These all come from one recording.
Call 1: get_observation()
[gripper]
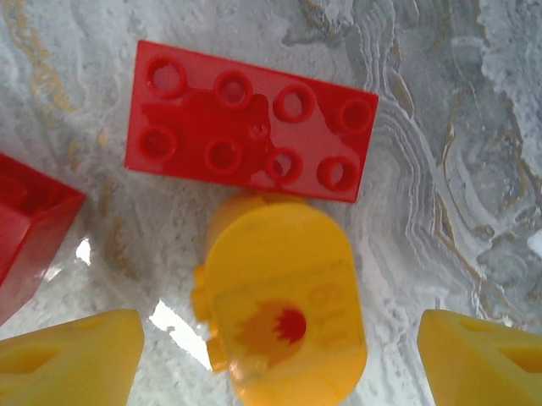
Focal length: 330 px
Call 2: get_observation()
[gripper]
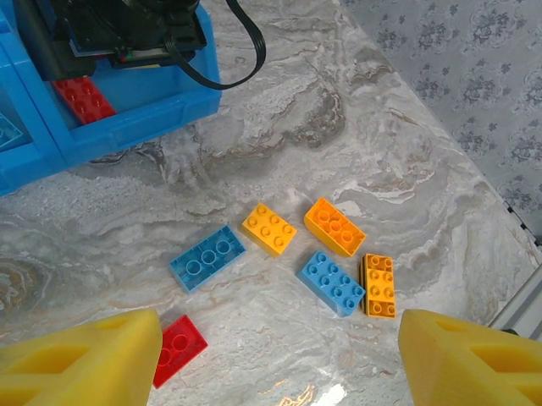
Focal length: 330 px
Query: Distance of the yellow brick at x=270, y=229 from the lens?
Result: 32.2 cm
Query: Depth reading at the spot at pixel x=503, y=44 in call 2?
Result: 45.5 cm
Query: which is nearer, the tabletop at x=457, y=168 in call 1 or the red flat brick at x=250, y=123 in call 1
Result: The red flat brick
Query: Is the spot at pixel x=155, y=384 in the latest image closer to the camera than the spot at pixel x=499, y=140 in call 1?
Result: No
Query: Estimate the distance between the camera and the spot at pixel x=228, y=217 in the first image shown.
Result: 8.6 cm
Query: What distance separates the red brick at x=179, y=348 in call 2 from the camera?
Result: 26.1 cm
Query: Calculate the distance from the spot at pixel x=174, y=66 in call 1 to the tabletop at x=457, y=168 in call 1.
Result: 10.3 cm
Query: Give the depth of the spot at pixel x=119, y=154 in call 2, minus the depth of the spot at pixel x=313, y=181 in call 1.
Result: 23.8 cm
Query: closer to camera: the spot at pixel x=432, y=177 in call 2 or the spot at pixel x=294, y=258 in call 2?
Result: The spot at pixel x=294, y=258 in call 2
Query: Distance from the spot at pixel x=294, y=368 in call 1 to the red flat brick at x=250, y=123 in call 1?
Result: 6.6 cm
